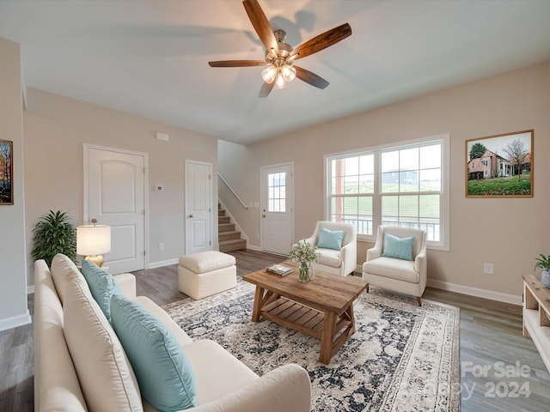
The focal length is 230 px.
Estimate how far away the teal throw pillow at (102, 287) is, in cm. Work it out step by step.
Endpoints: (83, 259), (110, 322)
Actual size ≈ 38.3 cm
Apparent size = √((110 − 83)² + (322 − 259)²) = 69 px
Depth = focal length × actual size / apparent size = 230 × 38.3 / 69 = 127.7 cm
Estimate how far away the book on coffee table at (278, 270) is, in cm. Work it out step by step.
Endpoints: (266, 268), (293, 271)
Actual size ≈ 28.7 cm
Apparent size = √((293 − 266)² + (271 − 268)²) = 27 px
Depth = focal length × actual size / apparent size = 230 × 28.7 / 27 = 244.5 cm
